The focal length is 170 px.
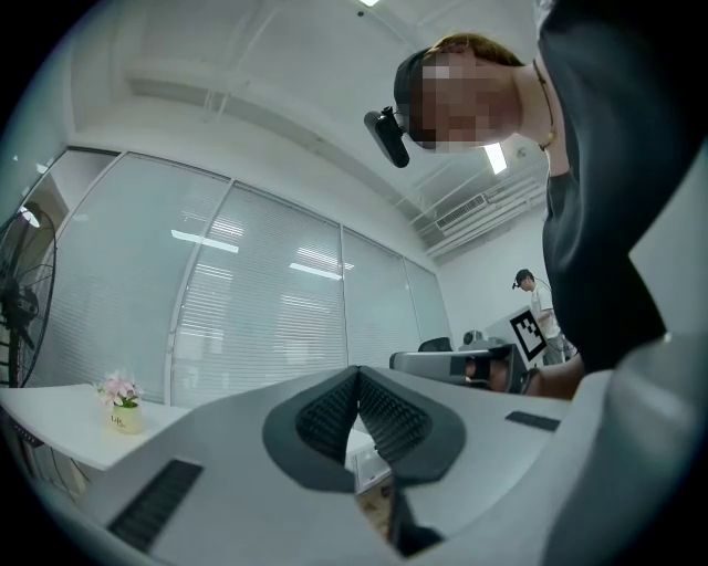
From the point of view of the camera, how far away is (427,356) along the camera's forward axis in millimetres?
156

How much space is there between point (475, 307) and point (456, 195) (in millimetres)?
1872

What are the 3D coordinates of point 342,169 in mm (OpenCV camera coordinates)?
(-180, -1657, 2112)

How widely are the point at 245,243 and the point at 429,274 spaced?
2.582 m

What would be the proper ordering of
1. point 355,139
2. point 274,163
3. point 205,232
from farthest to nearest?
point 355,139 > point 274,163 > point 205,232

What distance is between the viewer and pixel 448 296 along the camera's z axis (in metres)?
2.601

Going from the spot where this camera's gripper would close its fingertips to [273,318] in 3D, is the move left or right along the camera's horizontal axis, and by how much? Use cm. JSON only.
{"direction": "left", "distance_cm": 50.3}

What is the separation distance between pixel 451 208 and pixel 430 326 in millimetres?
2126

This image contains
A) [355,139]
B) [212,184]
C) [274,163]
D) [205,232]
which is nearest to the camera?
[205,232]

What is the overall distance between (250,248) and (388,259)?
1487 millimetres

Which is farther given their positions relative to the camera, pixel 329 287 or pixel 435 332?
pixel 435 332

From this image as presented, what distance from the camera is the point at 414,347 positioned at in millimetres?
1667

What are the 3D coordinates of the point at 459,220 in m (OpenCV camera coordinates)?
(1.610, -0.987, 2.221)

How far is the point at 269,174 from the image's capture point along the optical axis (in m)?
1.283

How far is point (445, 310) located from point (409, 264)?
102.7 centimetres

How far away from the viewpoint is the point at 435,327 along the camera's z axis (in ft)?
6.883

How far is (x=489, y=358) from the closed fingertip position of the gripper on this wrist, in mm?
142

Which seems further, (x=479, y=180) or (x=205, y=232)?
(x=479, y=180)

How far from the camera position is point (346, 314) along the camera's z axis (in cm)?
129.0

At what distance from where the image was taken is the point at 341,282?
138.1 cm

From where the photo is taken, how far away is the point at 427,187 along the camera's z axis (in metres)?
2.248

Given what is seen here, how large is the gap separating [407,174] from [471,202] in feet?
3.356

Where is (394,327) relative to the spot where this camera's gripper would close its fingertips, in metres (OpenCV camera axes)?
(0.379, 0.373, 1.469)

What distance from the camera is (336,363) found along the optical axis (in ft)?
3.545

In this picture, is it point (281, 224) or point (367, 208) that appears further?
point (367, 208)

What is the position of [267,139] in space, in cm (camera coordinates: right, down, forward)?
(-100.7, -166.7, 141.7)

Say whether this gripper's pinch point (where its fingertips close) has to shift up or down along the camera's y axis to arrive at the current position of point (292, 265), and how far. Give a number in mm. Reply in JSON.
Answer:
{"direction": "up", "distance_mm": 189}
